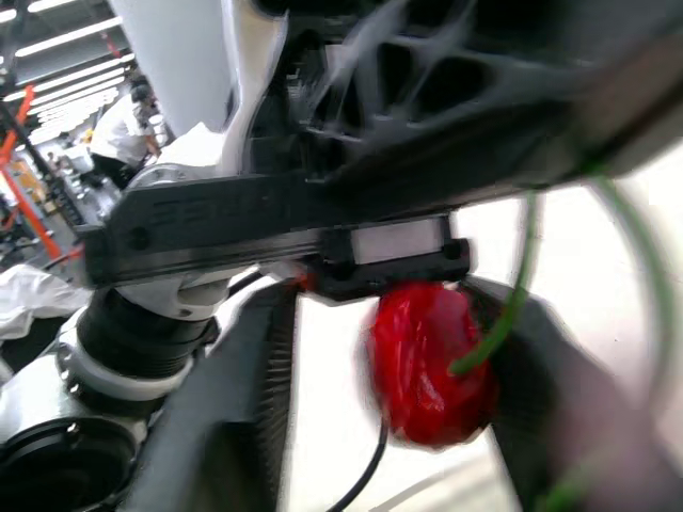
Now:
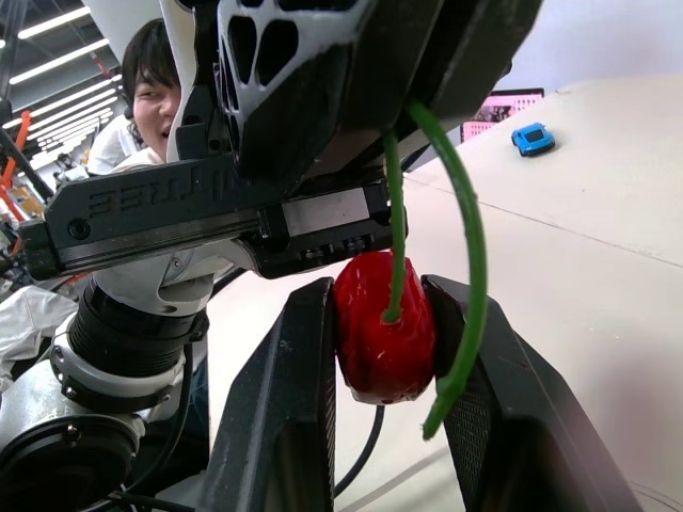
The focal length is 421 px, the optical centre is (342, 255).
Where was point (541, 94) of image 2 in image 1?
hidden
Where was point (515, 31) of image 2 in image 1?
on the gripper
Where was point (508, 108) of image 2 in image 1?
hidden
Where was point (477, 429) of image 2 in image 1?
on the gripper
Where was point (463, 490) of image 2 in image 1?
on the gripper
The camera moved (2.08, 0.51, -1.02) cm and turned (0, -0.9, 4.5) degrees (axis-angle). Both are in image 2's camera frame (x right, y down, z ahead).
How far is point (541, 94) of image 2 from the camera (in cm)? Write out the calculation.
Match in image 1: hidden, so can't triangulate
Depth by eye ≈ 81.3 cm
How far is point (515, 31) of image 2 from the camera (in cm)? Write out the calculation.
Match in image 1: it moves with the camera, so can't triangulate
Depth by eye ≈ 5.8 cm
